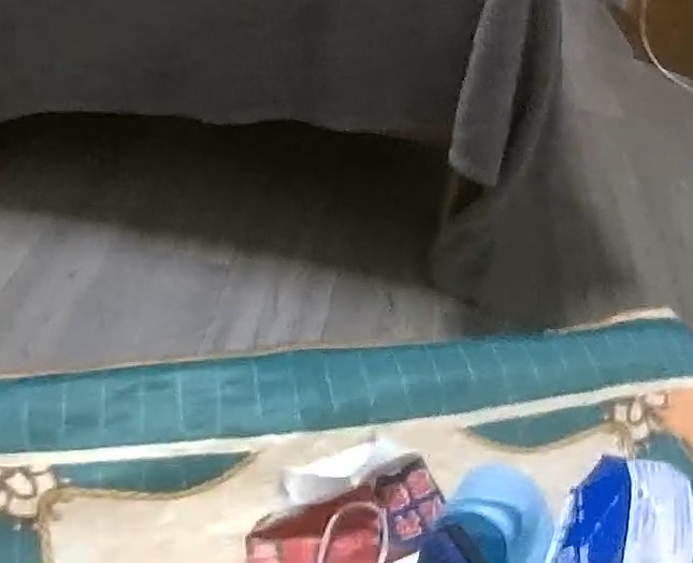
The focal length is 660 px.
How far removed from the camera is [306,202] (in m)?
0.824

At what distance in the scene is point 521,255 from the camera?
80.9 cm

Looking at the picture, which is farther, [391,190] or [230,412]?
[391,190]

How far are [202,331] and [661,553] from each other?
51.4 cm

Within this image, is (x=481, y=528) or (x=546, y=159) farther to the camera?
(x=546, y=159)

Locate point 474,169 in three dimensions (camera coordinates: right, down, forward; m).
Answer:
(0.126, -0.107, 0.624)

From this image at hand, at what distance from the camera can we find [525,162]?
0.658 m

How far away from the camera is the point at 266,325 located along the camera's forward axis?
0.673 metres

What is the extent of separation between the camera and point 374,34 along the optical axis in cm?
61.3

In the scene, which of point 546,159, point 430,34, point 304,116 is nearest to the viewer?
point 430,34

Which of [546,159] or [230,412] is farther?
[546,159]

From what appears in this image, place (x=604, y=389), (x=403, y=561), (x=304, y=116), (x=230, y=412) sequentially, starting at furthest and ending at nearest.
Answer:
(x=304, y=116), (x=604, y=389), (x=230, y=412), (x=403, y=561)

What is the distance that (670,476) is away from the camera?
25.7 cm

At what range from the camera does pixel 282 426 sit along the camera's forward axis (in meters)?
0.308

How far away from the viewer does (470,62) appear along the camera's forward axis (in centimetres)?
58.1

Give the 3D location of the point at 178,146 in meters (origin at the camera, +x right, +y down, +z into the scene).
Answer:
(-0.225, -0.190, 0.888)

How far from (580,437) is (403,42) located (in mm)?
421

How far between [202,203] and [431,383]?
53.4 cm

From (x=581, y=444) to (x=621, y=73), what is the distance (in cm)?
122.3

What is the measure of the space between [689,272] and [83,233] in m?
0.807

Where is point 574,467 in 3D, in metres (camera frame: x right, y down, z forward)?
(0.121, 0.089, 0.318)

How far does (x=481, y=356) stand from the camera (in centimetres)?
35.3

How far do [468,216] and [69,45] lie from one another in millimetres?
473
